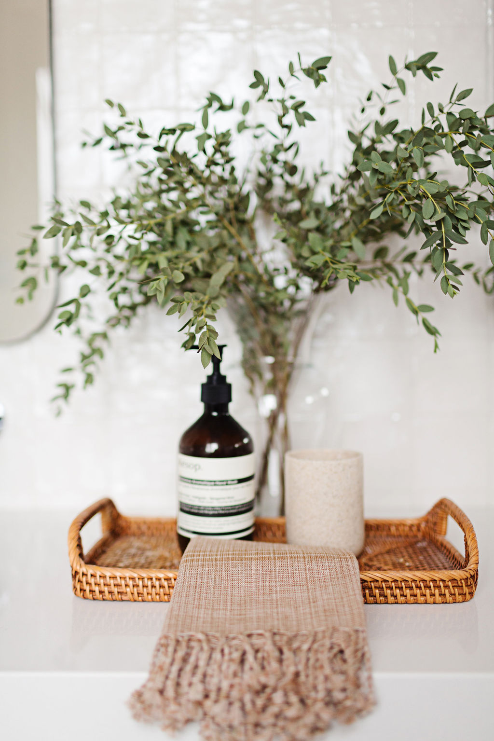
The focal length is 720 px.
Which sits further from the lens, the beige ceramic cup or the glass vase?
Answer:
The glass vase.
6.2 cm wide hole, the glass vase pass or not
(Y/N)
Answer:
N.
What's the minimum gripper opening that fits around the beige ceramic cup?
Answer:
7.5 cm.
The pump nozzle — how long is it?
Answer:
5.7 cm.
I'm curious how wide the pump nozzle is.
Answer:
2.8 cm.
